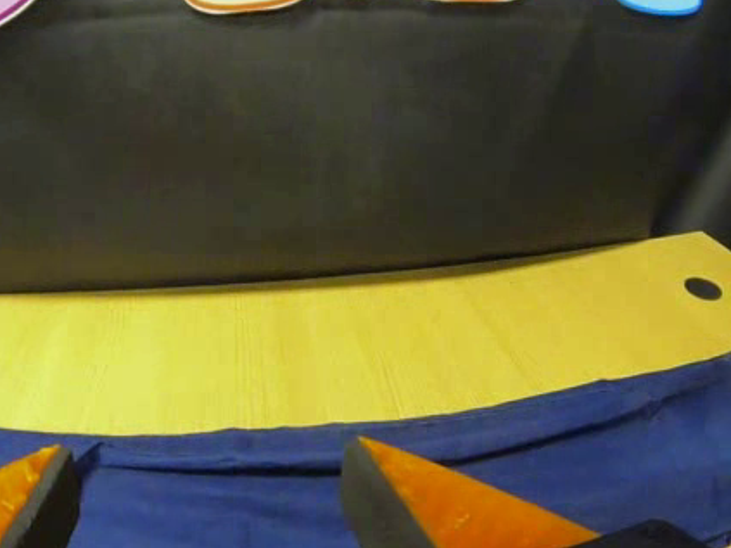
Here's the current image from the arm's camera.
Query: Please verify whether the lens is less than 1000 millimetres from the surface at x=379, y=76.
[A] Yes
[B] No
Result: [A] Yes
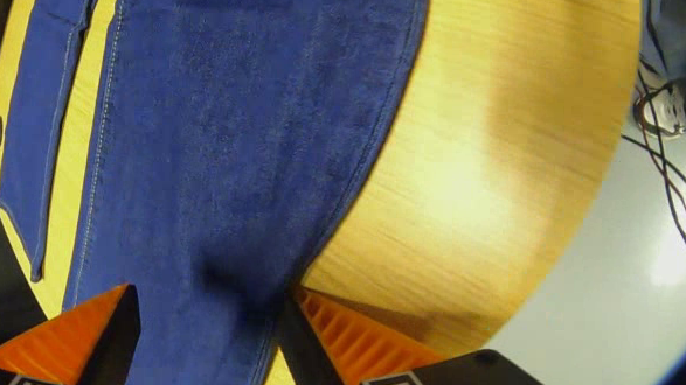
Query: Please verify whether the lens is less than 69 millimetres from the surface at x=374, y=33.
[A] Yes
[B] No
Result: [B] No
